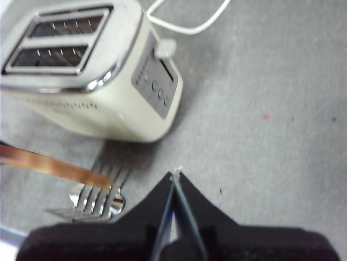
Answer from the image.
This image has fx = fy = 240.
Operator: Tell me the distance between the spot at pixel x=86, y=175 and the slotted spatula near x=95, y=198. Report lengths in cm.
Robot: The real-world distance between the spot at pixel x=86, y=175 and the slotted spatula near x=95, y=198 is approximately 14.1 cm.
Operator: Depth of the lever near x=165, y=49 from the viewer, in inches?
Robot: Along the camera's viewing axis, the lever near x=165, y=49 is 12.7 in out.
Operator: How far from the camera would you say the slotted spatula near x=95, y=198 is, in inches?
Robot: From the lens, the slotted spatula near x=95, y=198 is about 16.7 in away.
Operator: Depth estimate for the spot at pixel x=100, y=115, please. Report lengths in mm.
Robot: Looking through the camera, the spot at pixel x=100, y=115 is about 334 mm away.
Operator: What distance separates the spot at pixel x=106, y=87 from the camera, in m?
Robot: The camera is separated from the spot at pixel x=106, y=87 by 0.278 m.
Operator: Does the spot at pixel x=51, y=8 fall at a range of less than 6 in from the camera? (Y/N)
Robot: N
